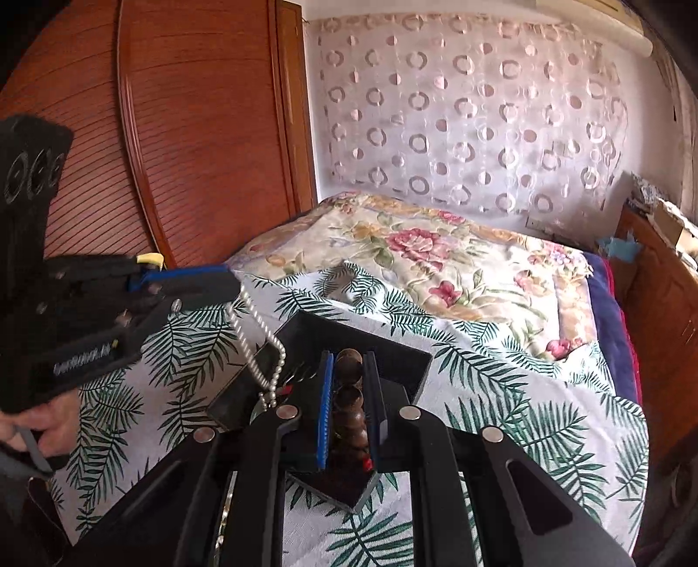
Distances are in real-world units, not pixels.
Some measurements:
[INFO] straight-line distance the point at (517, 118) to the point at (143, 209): 202.7 centimetres
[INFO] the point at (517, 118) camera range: 119.6 centimetres
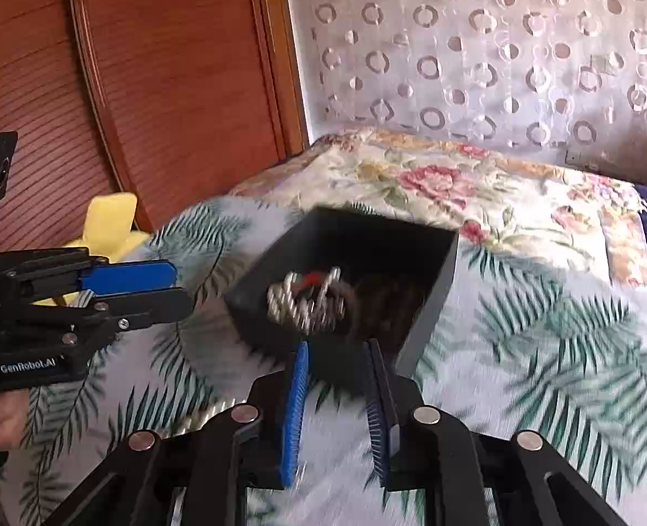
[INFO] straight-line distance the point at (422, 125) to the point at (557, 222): 136.3 centimetres
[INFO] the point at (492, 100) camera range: 160.4 centimetres
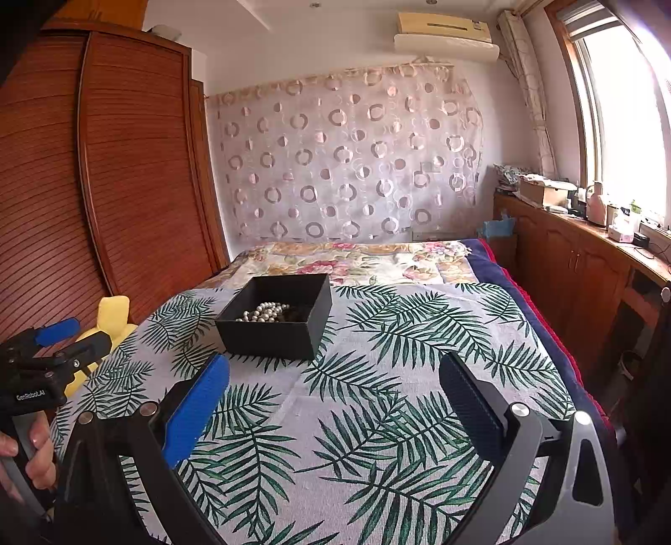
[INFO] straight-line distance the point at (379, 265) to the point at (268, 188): 141.5 centimetres
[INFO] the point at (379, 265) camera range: 126.4 centimetres
